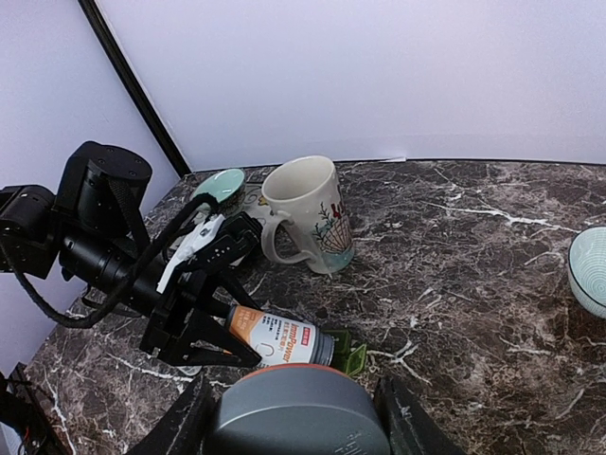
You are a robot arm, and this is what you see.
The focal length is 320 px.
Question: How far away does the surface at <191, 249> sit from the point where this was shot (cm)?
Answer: 23.5 cm

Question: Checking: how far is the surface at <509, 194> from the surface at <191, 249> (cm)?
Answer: 44.4 cm

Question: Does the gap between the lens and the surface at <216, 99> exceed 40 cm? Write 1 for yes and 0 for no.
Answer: 1

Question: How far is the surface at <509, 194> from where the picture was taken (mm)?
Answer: 413 mm

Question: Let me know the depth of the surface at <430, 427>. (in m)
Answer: 0.063 m

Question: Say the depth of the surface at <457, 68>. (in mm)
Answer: 435 mm

